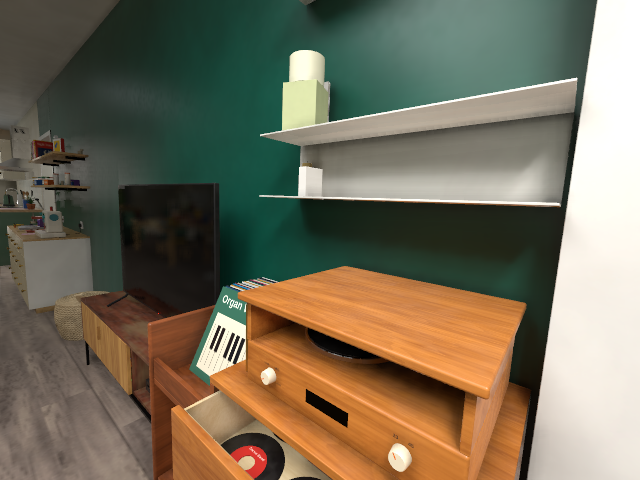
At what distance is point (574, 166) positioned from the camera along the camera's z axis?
52.2 centimetres

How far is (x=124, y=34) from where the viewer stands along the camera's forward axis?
217.1cm

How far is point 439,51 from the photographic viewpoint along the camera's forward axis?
0.787 metres

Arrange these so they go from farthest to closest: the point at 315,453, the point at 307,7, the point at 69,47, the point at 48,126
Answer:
the point at 48,126 > the point at 69,47 > the point at 307,7 > the point at 315,453

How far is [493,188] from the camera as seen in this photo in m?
0.726

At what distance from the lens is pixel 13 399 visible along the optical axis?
174.4 cm

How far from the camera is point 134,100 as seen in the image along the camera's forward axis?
84.35 inches

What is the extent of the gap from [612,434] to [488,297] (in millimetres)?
298

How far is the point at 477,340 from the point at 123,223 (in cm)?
213.9

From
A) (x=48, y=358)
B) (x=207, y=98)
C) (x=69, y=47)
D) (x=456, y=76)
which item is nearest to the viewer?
(x=456, y=76)

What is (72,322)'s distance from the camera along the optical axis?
2.400 meters

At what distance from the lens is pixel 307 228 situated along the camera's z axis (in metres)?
1.141

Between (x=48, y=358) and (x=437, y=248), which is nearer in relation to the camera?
(x=437, y=248)

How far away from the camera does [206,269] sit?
1.284m

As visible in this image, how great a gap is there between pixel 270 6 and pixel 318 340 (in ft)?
4.237

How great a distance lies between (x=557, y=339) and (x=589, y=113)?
409mm

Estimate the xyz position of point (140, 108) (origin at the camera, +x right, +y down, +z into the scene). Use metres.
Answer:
(-1.275, -0.934, 2.084)

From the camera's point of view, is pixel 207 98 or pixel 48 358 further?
pixel 48 358

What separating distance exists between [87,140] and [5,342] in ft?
6.430

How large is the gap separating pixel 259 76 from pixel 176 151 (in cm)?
82.8

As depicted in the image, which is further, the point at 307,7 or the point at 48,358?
the point at 48,358

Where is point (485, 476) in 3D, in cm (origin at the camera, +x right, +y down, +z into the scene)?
(26.5, 37.9, 47.0)

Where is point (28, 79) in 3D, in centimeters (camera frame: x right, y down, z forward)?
(-378.3, -208.3, 380.8)
